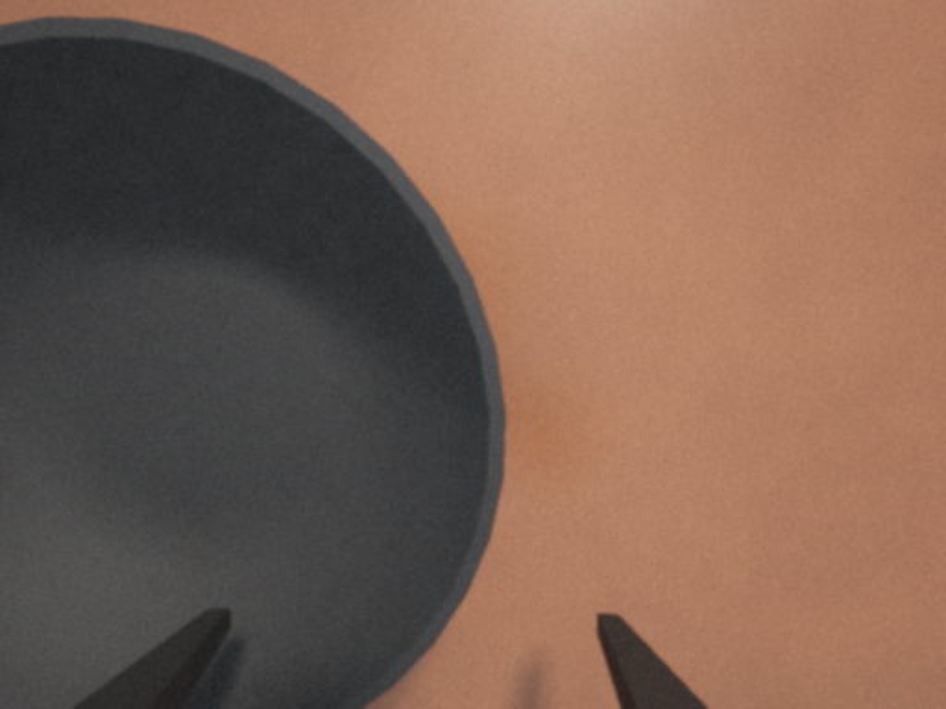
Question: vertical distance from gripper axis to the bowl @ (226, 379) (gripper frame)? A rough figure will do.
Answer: 0.04 m up.

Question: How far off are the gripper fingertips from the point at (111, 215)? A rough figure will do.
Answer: 0.11 m.

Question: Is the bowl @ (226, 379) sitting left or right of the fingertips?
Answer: Left.

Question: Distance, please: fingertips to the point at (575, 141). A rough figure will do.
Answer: 0.11 m.

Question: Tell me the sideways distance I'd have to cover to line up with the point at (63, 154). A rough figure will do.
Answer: 0.07 m to the left.

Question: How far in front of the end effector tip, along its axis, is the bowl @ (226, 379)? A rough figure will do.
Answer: 0.03 m.

